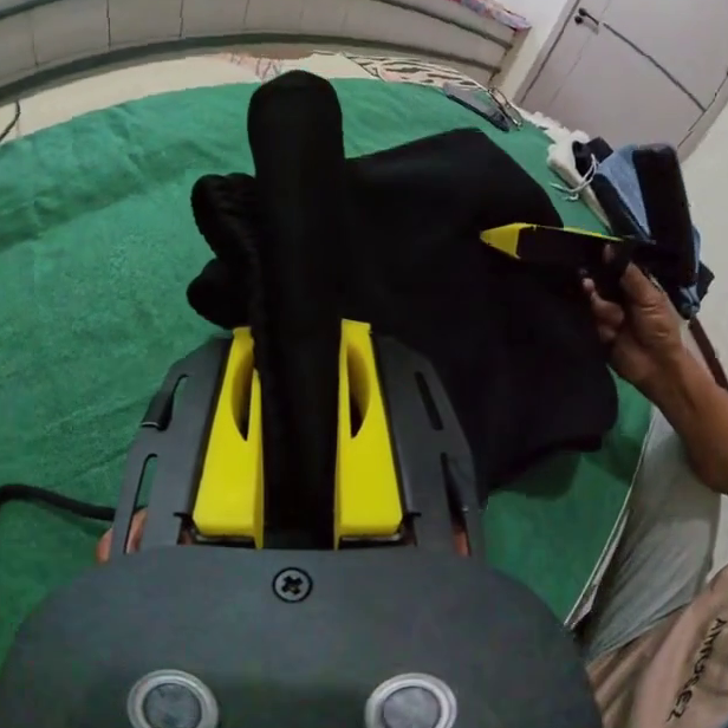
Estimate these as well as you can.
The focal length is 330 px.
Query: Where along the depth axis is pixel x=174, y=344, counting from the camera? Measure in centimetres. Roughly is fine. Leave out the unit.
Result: 20
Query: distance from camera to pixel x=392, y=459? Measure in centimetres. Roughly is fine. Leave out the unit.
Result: 8
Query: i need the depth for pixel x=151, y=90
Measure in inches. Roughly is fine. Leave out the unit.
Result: 12
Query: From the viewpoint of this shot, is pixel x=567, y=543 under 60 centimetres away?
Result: Yes.
